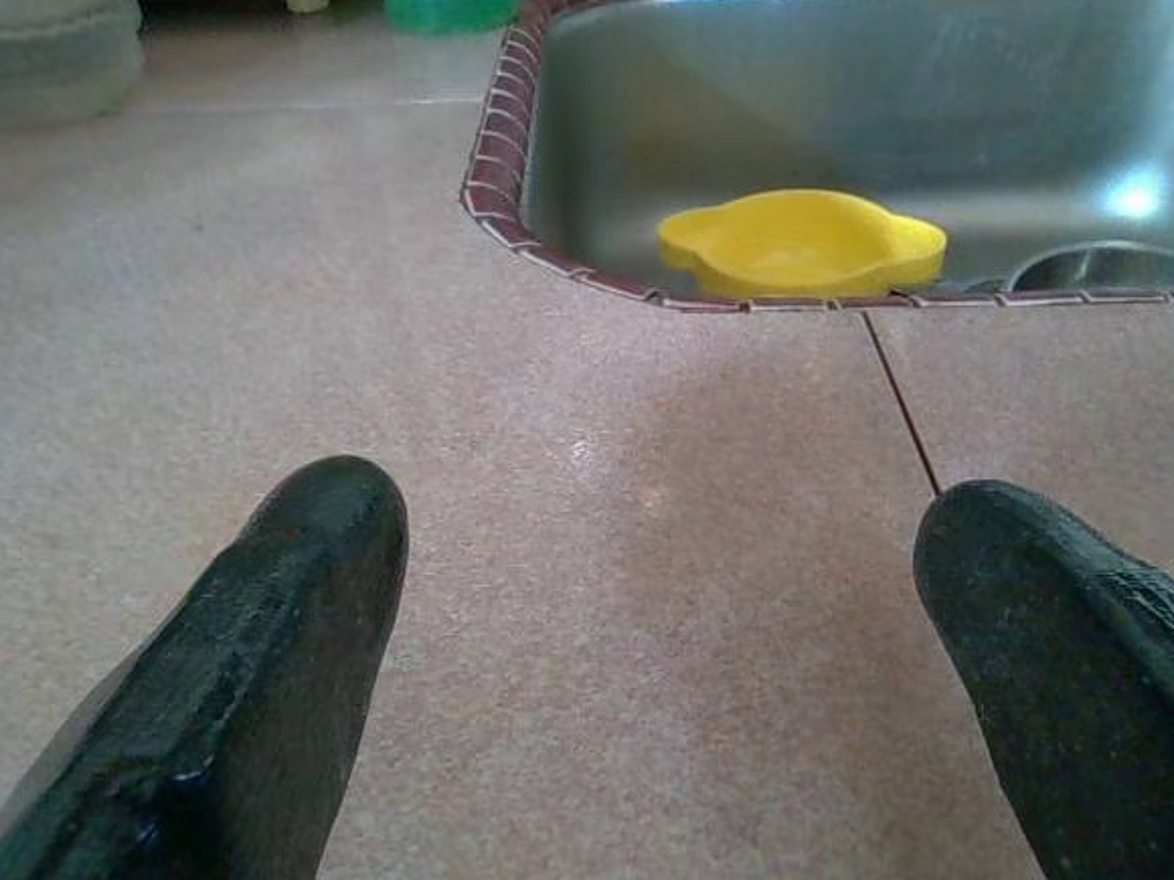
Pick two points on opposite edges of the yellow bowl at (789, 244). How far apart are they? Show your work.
Real size: about 14.0 cm
Opposite edges: (660, 244), (946, 244)
Size in the image = 946 - 660 = 286 px
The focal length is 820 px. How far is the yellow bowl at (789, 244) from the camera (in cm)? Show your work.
Depth = focal length * real size / size in the image = 820 * 14.0 / 286 = 40.1 cm
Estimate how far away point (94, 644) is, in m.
0.128
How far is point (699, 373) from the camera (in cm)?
17.5
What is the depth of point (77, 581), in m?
0.137
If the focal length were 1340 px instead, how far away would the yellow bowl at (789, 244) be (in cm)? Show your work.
Depth = focal length * real size / size in the image = 1340 * 14.0 / 286 = 65.6 cm
